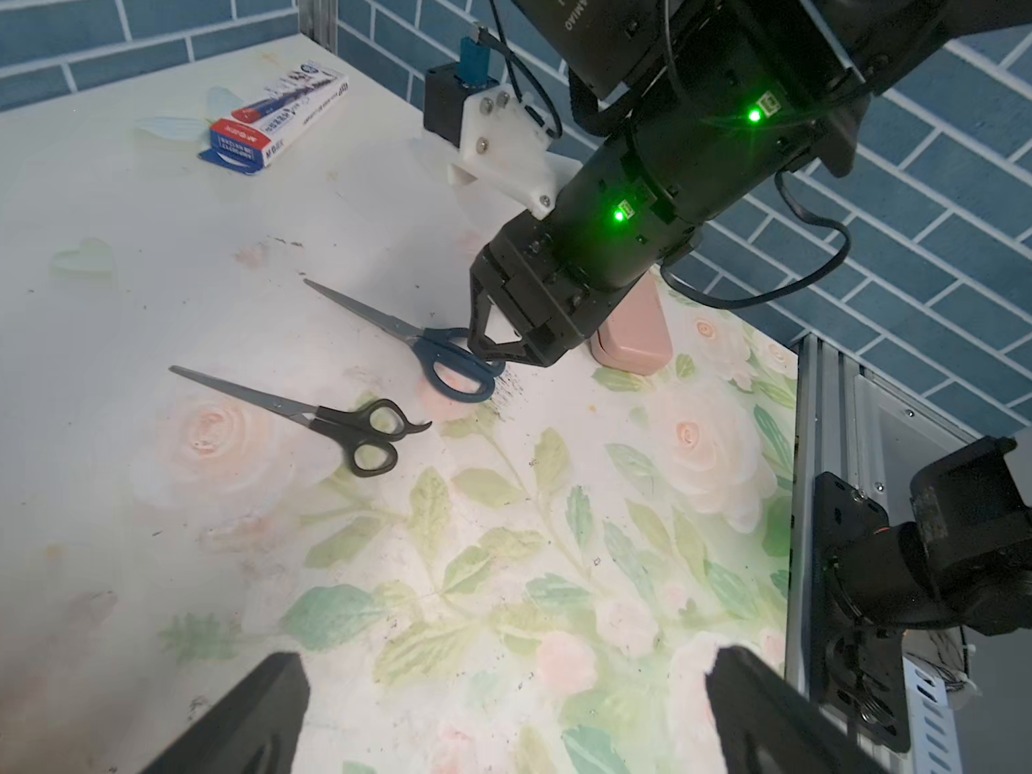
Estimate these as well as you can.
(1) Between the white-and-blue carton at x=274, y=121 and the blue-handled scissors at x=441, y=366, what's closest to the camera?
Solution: the blue-handled scissors
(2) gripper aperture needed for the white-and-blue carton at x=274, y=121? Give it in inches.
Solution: approximately 1.9 in
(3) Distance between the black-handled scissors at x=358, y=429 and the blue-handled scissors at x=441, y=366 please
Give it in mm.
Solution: approximately 81 mm
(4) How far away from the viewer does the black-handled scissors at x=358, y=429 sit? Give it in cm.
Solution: approximately 29.7 cm
